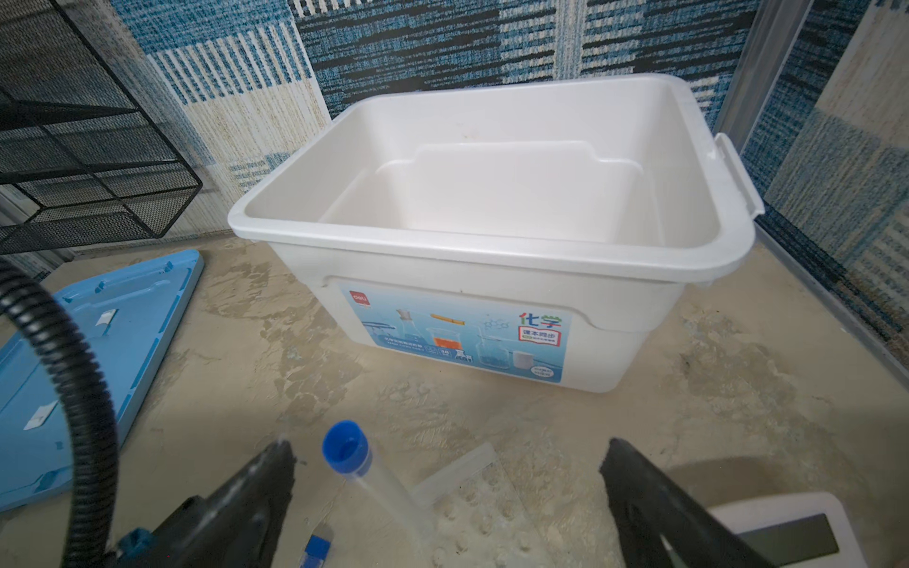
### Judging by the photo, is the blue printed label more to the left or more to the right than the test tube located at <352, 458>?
Right

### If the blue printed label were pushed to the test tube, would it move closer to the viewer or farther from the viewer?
Closer

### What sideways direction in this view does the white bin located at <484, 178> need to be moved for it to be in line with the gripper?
Left

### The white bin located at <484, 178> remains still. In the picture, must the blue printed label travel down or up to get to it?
Up

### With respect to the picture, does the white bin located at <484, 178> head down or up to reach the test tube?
Down

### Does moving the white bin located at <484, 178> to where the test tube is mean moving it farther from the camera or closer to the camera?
Closer

